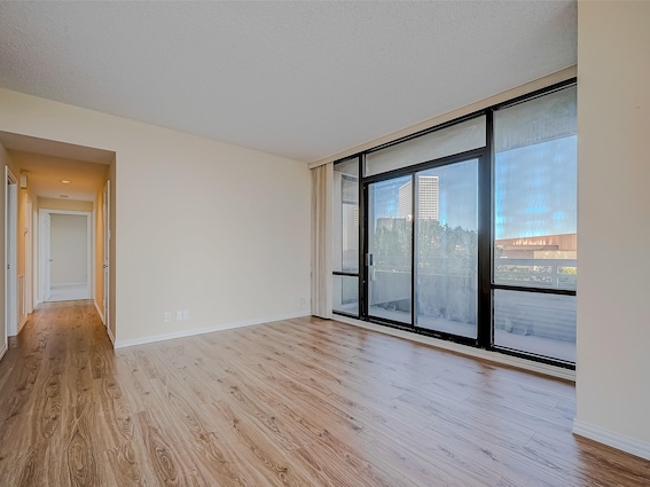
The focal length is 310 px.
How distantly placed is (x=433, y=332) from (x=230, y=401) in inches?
102

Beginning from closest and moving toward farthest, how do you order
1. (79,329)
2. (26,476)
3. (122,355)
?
(26,476), (122,355), (79,329)

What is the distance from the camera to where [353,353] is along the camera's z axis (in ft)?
11.9

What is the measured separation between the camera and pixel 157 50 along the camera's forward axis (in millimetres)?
2503

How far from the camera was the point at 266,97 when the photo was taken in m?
3.29

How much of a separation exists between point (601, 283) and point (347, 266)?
3.67 metres

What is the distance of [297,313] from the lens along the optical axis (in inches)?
221

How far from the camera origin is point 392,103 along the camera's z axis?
3454 millimetres

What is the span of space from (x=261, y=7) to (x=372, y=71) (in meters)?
1.14

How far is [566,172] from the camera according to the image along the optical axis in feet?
9.52

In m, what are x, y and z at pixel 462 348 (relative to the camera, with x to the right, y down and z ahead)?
(1.62, 1.24, 3.61)

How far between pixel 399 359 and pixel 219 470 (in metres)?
2.23

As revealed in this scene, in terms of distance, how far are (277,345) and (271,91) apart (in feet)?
9.75

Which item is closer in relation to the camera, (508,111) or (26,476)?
(26,476)

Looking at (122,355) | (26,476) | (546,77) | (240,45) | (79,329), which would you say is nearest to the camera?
(26,476)

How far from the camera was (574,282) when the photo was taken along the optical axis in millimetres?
2826

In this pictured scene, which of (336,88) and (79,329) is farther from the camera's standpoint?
(79,329)

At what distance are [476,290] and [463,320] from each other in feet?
1.33

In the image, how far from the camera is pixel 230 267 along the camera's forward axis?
483cm

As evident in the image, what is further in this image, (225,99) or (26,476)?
(225,99)

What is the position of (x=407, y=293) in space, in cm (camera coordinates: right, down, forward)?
(116, 71, 432)

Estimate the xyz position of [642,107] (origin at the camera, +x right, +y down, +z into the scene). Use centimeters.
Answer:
(191, -82, 184)

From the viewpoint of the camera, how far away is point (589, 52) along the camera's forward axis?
202 cm
